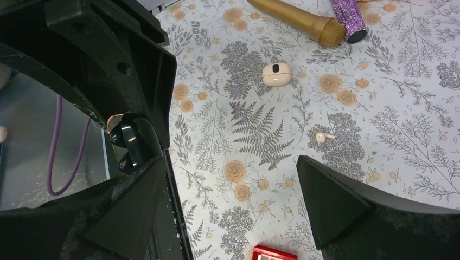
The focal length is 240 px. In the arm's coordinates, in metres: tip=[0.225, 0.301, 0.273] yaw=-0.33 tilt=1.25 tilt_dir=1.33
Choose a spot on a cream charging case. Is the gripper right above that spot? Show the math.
Cream charging case: at (276, 73)
Where the gripper would land: (272, 198)
Offset right in the image ~ 0.025 m
Offset up in the image ~ 0.223 m
Image right, in the arm's axes = (cos(yaw), sin(yaw)) = (cos(-0.33), sin(-0.33)) = (0.946, -0.324)
Image up, in the arm's axes = (-sin(yaw), cos(yaw)) = (0.324, 0.946)
Move = offset right * image right + offset up * image up = 0.025 * (0.946, -0.324) + 0.223 * (0.324, 0.946) = (0.096, 0.203) m
Goal = tip + move = (0.225, 0.301) + (0.096, 0.203) = (0.321, 0.504) m
Distance to move = sqrt(0.096**2 + 0.203**2) = 0.225 m
Lined up (within 0.02 m)? 0.225 >= 0.02, so no
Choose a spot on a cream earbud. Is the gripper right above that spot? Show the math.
Cream earbud: at (321, 135)
Where the gripper would land: (272, 198)
Offset right in the image ~ 0.090 m
Offset up in the image ~ 0.098 m
Image right, in the arm's axes = (cos(yaw), sin(yaw)) = (cos(-0.33), sin(-0.33)) = (0.946, -0.324)
Image up, in the arm's axes = (-sin(yaw), cos(yaw)) = (0.324, 0.946)
Move = offset right * image right + offset up * image up = 0.090 * (0.946, -0.324) + 0.098 * (0.324, 0.946) = (0.117, 0.064) m
Goal = tip + move = (0.225, 0.301) + (0.117, 0.064) = (0.342, 0.365) m
Distance to move = sqrt(0.117**2 + 0.064**2) = 0.133 m
Lined up (within 0.02 m)? 0.133 >= 0.02, so no
